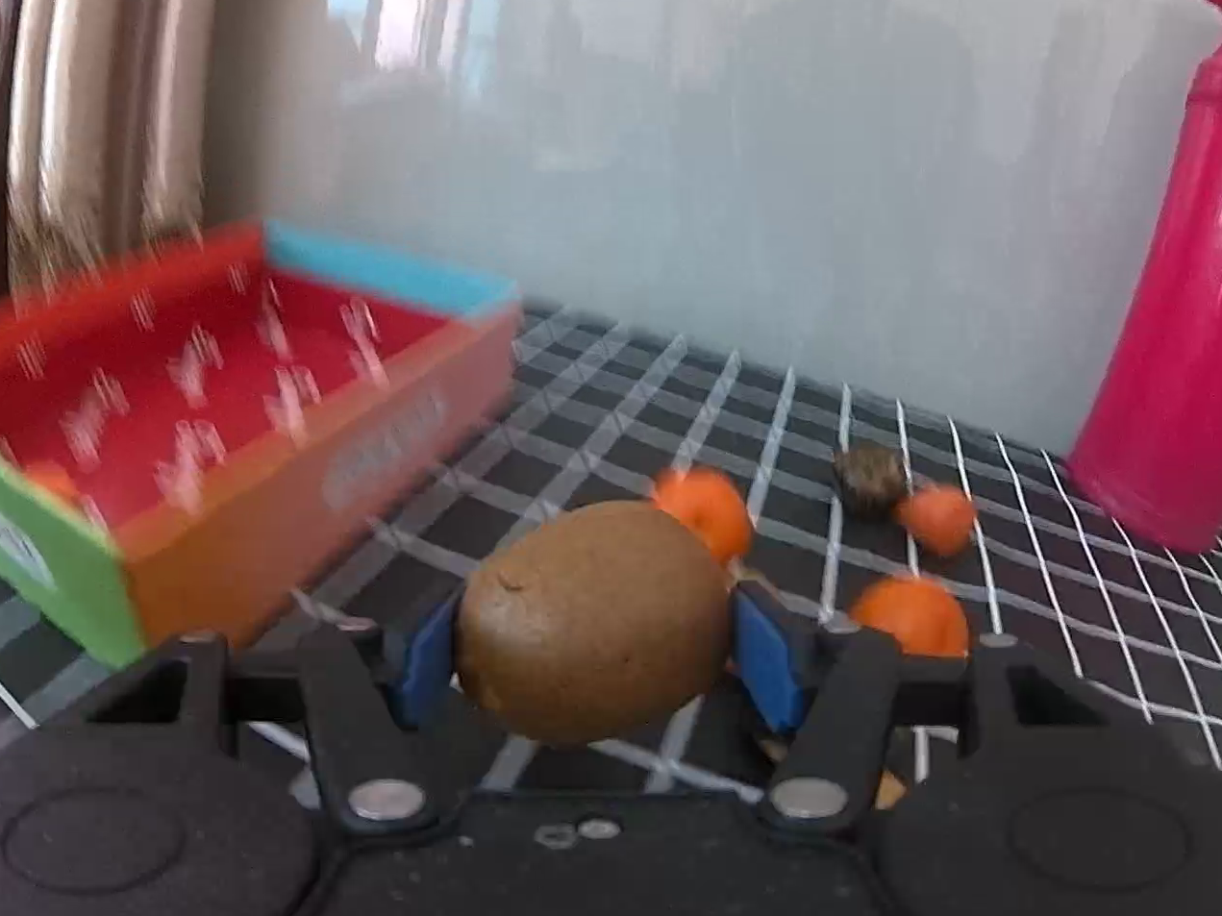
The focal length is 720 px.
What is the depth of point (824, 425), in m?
0.417
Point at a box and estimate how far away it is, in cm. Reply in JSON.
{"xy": [156, 441], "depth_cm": 26.5}
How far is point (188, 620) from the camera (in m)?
0.159
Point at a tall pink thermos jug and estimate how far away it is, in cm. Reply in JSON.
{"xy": [1213, 341], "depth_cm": 31.7}
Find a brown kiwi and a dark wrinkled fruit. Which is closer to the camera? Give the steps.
Brown kiwi: at (594, 628), depth ~ 11.2 cm
Dark wrinkled fruit: at (871, 481), depth ~ 32.4 cm
Depths: 11.2 < 32.4
Answer: brown kiwi
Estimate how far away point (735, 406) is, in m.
0.416
